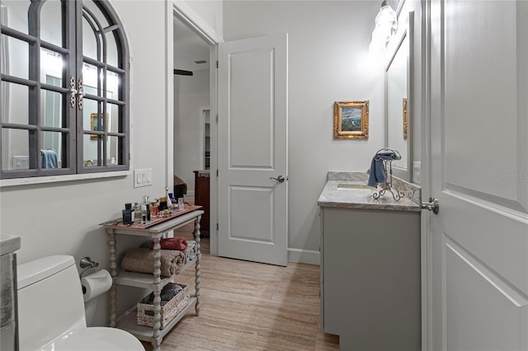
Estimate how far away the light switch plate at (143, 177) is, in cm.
182.6
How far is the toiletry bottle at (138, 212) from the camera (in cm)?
160.9
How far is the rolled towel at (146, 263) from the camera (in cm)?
159.7
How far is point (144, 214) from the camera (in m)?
1.567
